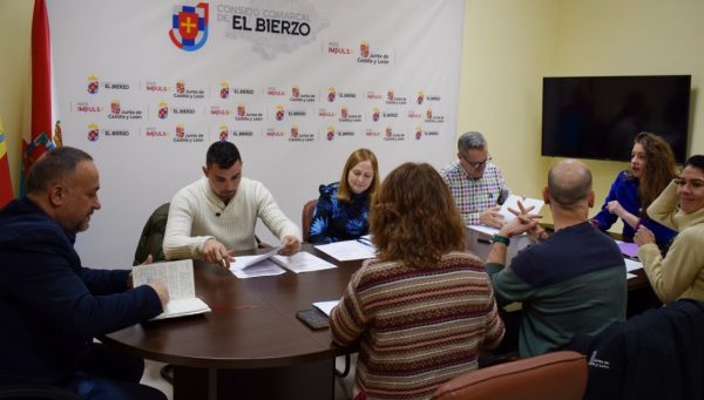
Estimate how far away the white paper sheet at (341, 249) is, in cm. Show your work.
Opposite edges: (315, 248), (371, 243)
Actual span parallel to the image plane ~ 28.3 cm
Span in the image = sqrt((371 - 315)**2 + (248 - 243)**2) = 56 px
Focal length ~ 590 px
Depth = focal length * actual span / span in the image = 590 * 28.3 / 56 = 298.2 cm
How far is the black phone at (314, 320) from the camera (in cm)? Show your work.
Opposite edges: (302, 310), (327, 328)
Actual span parallel to the image plane ~ 10.6 cm
Span in the image = sqrt((327 - 302)**2 + (328 - 310)**2) = 31 px
Depth = focal length * actual span / span in the image = 590 * 10.6 / 31 = 201.7 cm
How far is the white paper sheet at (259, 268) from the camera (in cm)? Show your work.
Opposite edges: (229, 270), (279, 265)
Actual span parallel to the image plane ~ 21.9 cm
Span in the image = sqrt((279 - 229)**2 + (270 - 265)**2) = 50 px
Depth = focal length * actual span / span in the image = 590 * 21.9 / 50 = 258.4 cm
